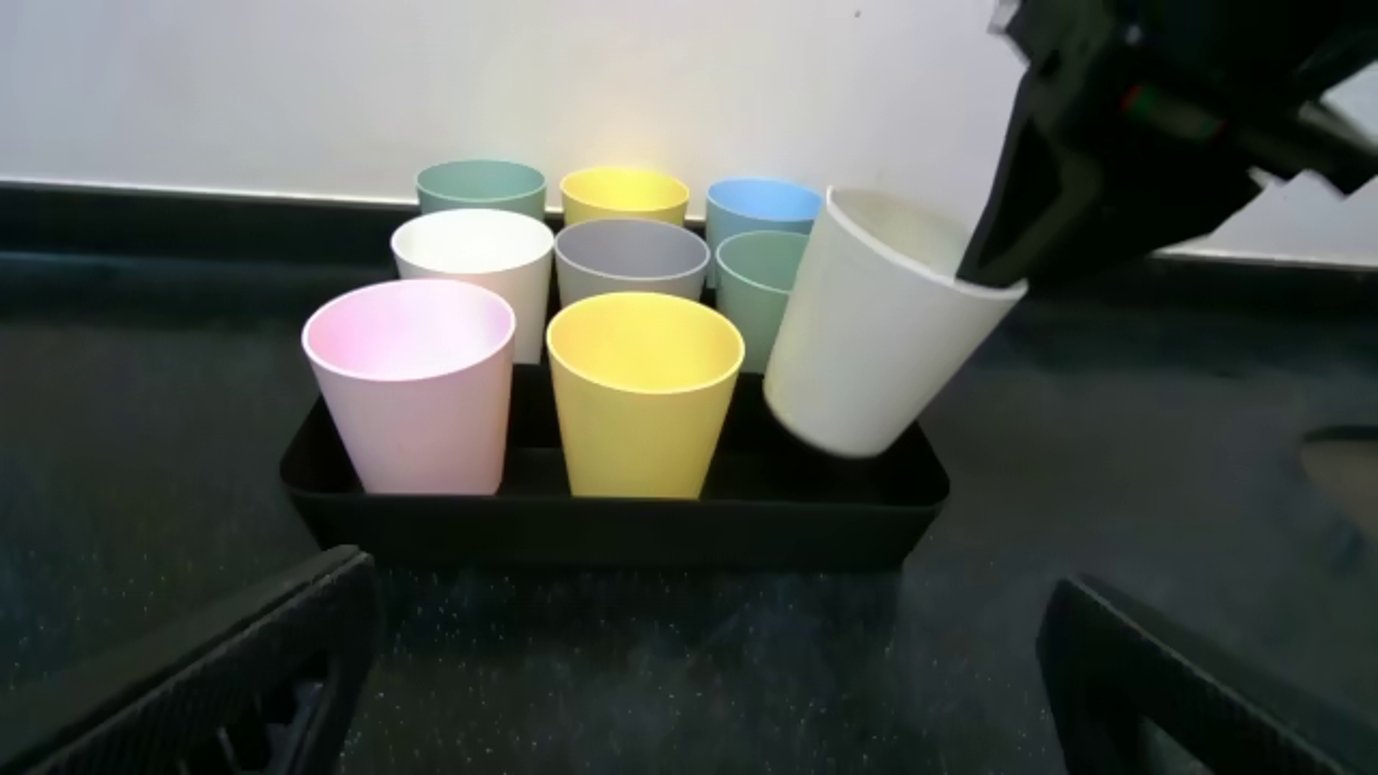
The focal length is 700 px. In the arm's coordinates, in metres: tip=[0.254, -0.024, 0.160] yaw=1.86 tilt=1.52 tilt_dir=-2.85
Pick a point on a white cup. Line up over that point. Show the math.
White cup: pixel (888, 323)
Where the gripper would land: below the image
Offset right in the image ≈ 0.060 m
Offset up in the image ≈ 0.143 m
Image right, in the arm's axes = (cos(yaw), sin(yaw)) = (cos(1.86), sin(1.86)) = (-0.285, 0.958)
Image up, in the arm's axes = (-sin(yaw), cos(yaw)) = (-0.958, -0.285)
Move = offset right × image right + offset up × image up = 0.060 × (-0.285, 0.958) + 0.143 × (-0.958, -0.285) = (-0.154, 0.017) m
New position = tip + move = (0.254, -0.024) + (-0.154, 0.017) = (0.100, -0.007) m
Distance to move = √((-0.154)² + 0.017²) = 0.155 m
Lined up already (within 0.02 m)? 0.155 ≥ 0.02, so no
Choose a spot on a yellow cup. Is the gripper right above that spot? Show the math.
Yellow cup: pixel (649, 351)
Where the gripper would land: below the image
Offset right in the image ≈ -0.019 m
Offset up in the image ≈ 0.201 m
Image right, in the arm's axes = (cos(yaw), sin(yaw)) = (cos(1.86), sin(1.86)) = (-0.285, 0.958)
Image up, in the arm's axes = (-sin(yaw), cos(yaw)) = (-0.958, -0.285)
Move = offset right × image right + offset up × image up = -0.019 × (-0.285, 0.958) + 0.201 × (-0.958, -0.285) = (-0.187, -0.075) m
New position = tip + move = (0.254, -0.024) + (-0.187, -0.075) = (0.067, -0.099) m
Distance to move = √((-0.187)² + (-0.075)²) = 0.201 m
Lined up (within 0.02 m)? 0.201 ≥ 0.02, so no
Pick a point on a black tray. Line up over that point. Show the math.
Black tray: pixel (802, 509)
Where the gripper would land: below the image
Offset right in the image ≈ 0.047 m
Offset up in the image ≈ 0.144 m
Image right, in the arm's axes = (cos(yaw), sin(yaw)) = (cos(1.86), sin(1.86)) = (-0.285, 0.958)
Image up, in the arm's axes = (-sin(yaw), cos(yaw)) = (-0.958, -0.285)
Move = offset right × image right + offset up × image up = 0.047 × (-0.285, 0.958) + 0.144 × (-0.958, -0.285) = (-0.151, 0.004) m
New position = tip + move = (0.254, -0.024) + (-0.151, 0.004) = (0.103, -0.020) m
Distance to move = √((-0.151)² + 0.004²) = 0.151 m
Lined up already (within 0.02 m)? 0.151 ≥ 0.02, so no
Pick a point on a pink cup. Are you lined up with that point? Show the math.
Pink cup: pixel (410, 341)
Where the gripper would land: below the image
Offset right in the image ≈ -0.116 m
Offset up in the image ≈ 0.185 m
Image right, in the arm's axes = (cos(yaw), sin(yaw)) = (cos(1.86), sin(1.86)) = (-0.285, 0.958)
Image up, in the arm's axes = (-sin(yaw), cos(yaw)) = (-0.958, -0.285)
Move = offset right × image right + offset up × image up = -0.116 × (-0.285, 0.958) + 0.185 × (-0.958, -0.285) = (-0.144, -0.164) m
New position = tip + move = (0.254, -0.024) + (-0.144, -0.164) = (0.110, -0.188) m
Distance to move = √((-0.144)² + (-0.164)²) = 0.218 m
Lined up (within 0.02 m)? 0.218 ≥ 0.02, so no
